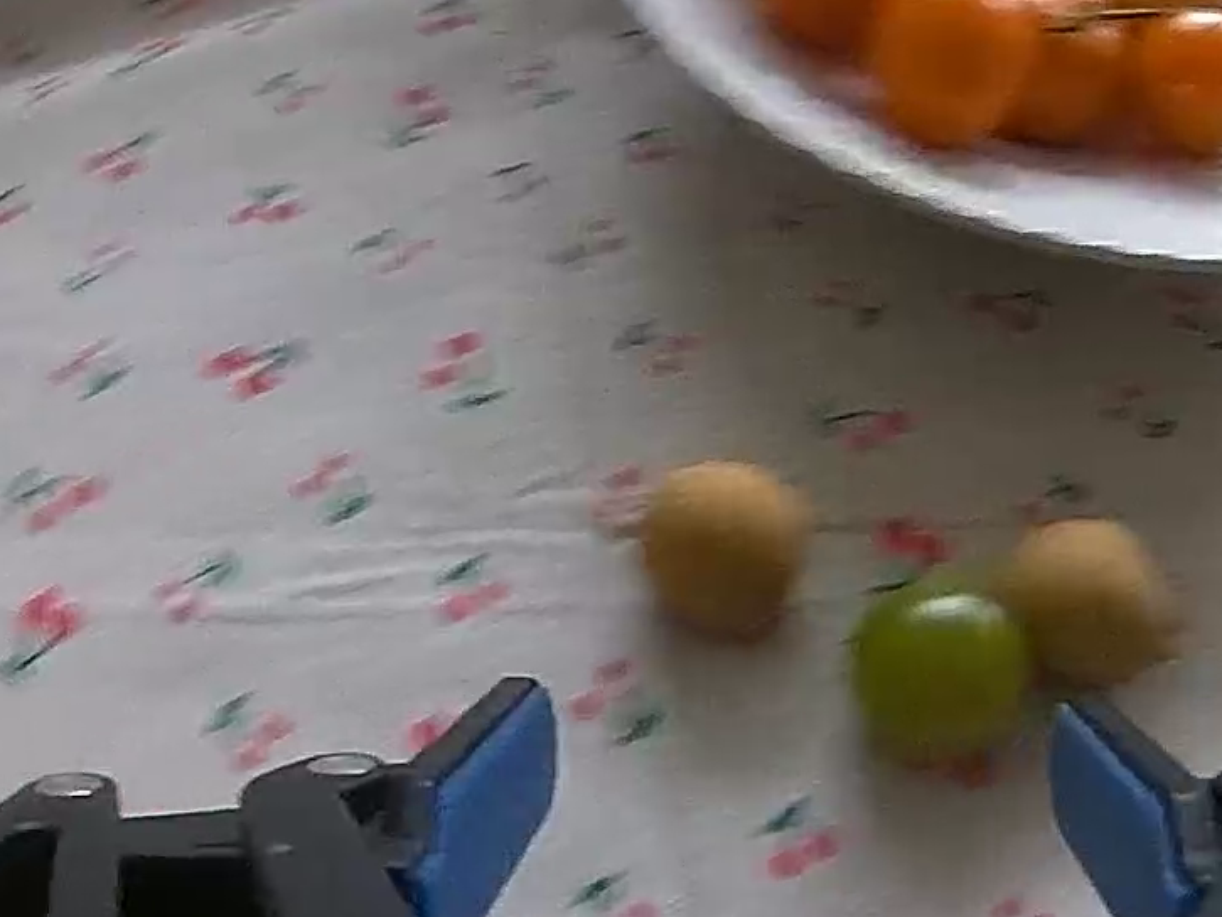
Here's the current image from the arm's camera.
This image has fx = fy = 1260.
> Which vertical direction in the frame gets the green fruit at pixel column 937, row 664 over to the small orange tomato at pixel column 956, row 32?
up
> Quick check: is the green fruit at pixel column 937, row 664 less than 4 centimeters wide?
yes
